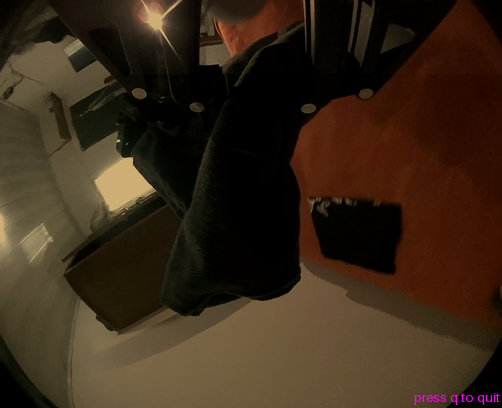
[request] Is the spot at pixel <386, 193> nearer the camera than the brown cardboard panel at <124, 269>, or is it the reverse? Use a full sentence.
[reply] Of the spot at pixel <386, 193> and the brown cardboard panel at <124, 269>, the shallower in depth is the spot at pixel <386, 193>.
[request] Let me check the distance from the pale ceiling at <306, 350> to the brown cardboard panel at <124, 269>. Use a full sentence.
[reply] The direct distance between the pale ceiling at <306, 350> and the brown cardboard panel at <124, 269> works out to 104.2 cm.
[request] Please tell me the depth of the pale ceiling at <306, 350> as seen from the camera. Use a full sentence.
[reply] From the lens, the pale ceiling at <306, 350> is about 63.5 cm away.
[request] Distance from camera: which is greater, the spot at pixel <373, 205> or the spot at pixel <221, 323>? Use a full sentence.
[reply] Comparing the spot at pixel <221, 323> and the spot at pixel <373, 205>, the more distant object is the spot at pixel <221, 323>.
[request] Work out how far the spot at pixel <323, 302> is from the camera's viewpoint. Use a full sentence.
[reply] Seen from the camera, the spot at pixel <323, 302> lies at a depth of 86.4 cm.
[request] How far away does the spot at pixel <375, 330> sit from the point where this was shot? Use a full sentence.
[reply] The camera is separated from the spot at pixel <375, 330> by 58.5 cm.
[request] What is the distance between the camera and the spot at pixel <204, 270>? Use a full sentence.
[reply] The camera sees the spot at pixel <204, 270> at a depth of 7.6 cm.
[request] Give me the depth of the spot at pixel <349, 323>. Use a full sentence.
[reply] The depth of the spot at pixel <349, 323> is 68.6 cm.
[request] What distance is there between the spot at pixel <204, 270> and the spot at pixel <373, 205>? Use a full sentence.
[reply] Measured in 3D, the distance from the spot at pixel <204, 270> to the spot at pixel <373, 205> is 55.8 cm.
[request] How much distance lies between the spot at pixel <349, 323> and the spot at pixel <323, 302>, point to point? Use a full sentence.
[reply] The estimated distance from the spot at pixel <323, 302> to the spot at pixel <349, 323> is 20.2 cm.
